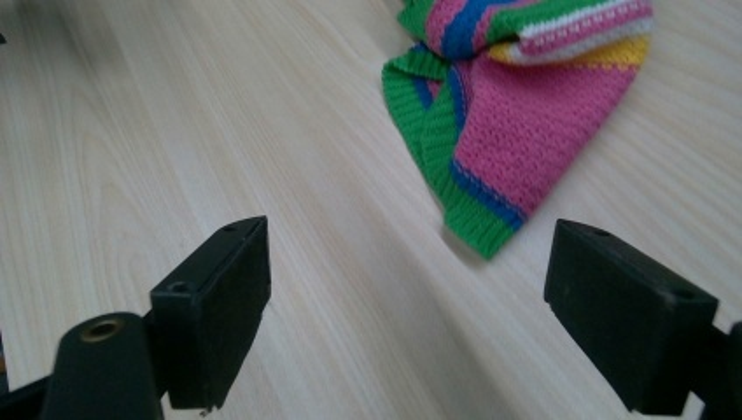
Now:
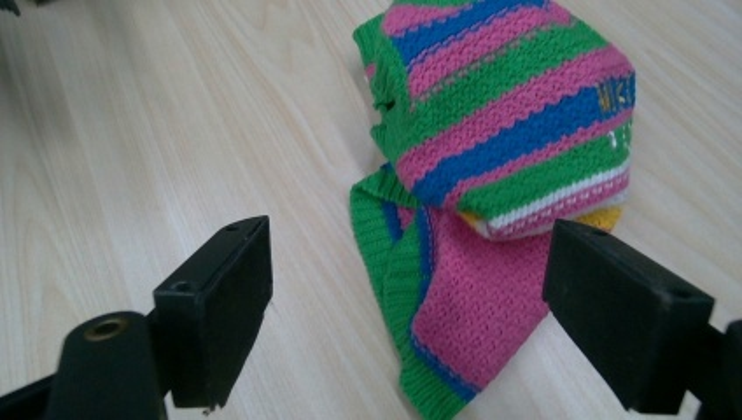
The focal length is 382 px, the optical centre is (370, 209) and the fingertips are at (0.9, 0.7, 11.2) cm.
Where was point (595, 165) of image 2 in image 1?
out of view
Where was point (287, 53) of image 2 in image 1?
out of view
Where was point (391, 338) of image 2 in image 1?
[432, 191]
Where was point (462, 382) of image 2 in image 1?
[508, 204]
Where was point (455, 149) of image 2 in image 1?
out of view
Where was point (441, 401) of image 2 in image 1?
[488, 229]
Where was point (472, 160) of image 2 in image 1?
out of view
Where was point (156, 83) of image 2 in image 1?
[193, 13]
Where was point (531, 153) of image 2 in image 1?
out of view
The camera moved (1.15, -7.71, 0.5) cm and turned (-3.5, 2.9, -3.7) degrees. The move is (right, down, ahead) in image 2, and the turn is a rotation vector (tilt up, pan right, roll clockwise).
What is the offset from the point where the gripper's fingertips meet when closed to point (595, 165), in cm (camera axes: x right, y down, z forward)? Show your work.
Same point in image 1: out of view, so can't triangulate
Estimated depth ≈ 15.1 cm
Right of the camera = (x - centre x) · depth / focal length = (595 - 370) · 15.1 / 382 = 8.9 cm
Down from the camera = (y - centre y) · depth / focal length = (165 - 209) · 15.1 / 382 = -1.7 cm
Offset = (right, down, depth) - fingertips = (8.9, -1.7, 15.1) - (0.9, 0.7, 11.2) = (8.0, -2.4, 3.9) cm
Would the fingertips close on that exact spot? no
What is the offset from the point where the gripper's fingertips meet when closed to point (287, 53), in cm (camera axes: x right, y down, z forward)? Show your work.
Same point in image 1: out of view, so can't triangulate
Estimated depth ≈ 23.9 cm
Right of the camera = (x - centre x) · depth / focal length = (287 - 370) · 23.9 / 382 = -5.2 cm
Down from the camera = (y - centre y) · depth / focal length = (53 - 209) · 23.9 / 382 = -9.8 cm
Offset = (right, down, depth) - fingertips = (-5.2, -9.8, 23.9) - (0.9, 0.7, 11.2) = (-6.1, -10.5, 12.7) cm
Would the fingertips close on that exact spot? no
